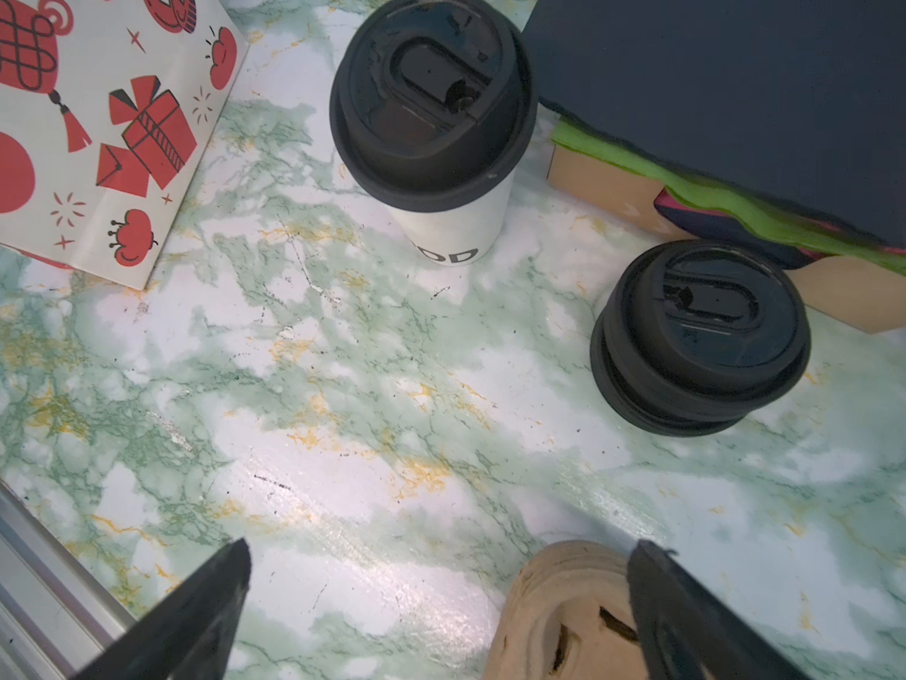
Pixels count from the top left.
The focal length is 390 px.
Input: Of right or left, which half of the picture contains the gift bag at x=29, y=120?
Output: left
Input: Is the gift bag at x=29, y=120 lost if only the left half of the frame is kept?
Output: no
